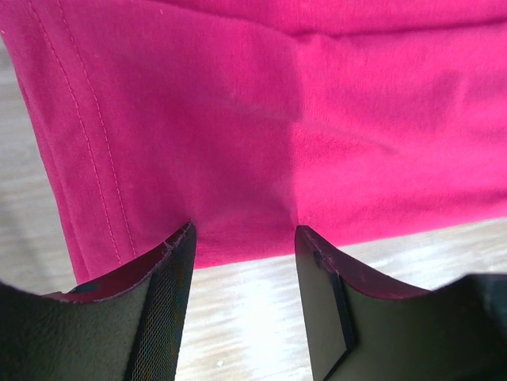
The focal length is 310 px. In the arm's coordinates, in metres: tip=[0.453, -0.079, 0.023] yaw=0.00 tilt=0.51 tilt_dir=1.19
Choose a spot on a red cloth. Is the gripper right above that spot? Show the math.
Red cloth: pixel (349, 118)
Where the gripper would land: (245, 226)
Error right in the picture ≈ 0.048 m
Error up in the picture ≈ 0.051 m
Picture right, in the arm's axes = (cos(yaw), sin(yaw)) = (cos(0.00), sin(0.00)) = (1.000, 0.000)
Picture up, in the arm's axes = (-sin(yaw), cos(yaw)) = (0.000, 1.000)
Move = error right · picture right + error up · picture up = 0.048 · (1.000, 0.000) + 0.051 · (0.000, 1.000) = (0.048, 0.051) m
Goal = tip + move = (0.453, -0.079) + (0.048, 0.051) = (0.501, -0.028) m
Length of the move = √(0.048² + 0.051²) = 0.070 m
Lined up (within 0.02 m)? 0.070 ≥ 0.02, so no
